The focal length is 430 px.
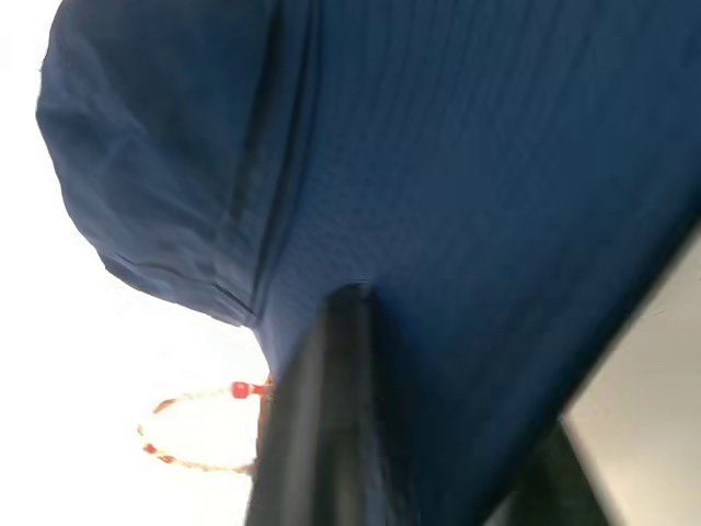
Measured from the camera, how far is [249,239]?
0.452 ft

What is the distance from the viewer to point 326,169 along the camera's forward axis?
0.367 ft

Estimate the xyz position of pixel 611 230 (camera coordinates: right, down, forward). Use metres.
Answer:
(0.052, -0.007, 0.084)

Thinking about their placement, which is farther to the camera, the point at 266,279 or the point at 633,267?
the point at 266,279

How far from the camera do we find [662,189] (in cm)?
8.1

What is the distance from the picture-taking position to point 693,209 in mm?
81

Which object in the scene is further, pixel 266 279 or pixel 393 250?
pixel 266 279

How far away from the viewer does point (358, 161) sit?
10.4cm

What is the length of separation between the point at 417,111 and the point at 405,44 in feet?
0.05

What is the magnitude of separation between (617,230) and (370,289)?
0.164 ft

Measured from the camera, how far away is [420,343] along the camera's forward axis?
7.9cm

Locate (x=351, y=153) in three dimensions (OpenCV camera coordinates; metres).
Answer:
(0.000, -0.027, 0.106)

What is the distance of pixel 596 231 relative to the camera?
85 millimetres

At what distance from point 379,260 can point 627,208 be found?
0.164ft

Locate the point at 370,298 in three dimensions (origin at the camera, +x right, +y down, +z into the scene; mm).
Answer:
(4, 6, 80)

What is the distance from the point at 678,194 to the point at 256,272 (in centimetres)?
11.3

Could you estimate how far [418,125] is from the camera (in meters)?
0.09

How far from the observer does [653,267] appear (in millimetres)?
85

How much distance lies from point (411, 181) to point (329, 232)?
0.093 feet

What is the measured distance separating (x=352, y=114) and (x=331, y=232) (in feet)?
0.10

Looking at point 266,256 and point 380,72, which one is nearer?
point 380,72
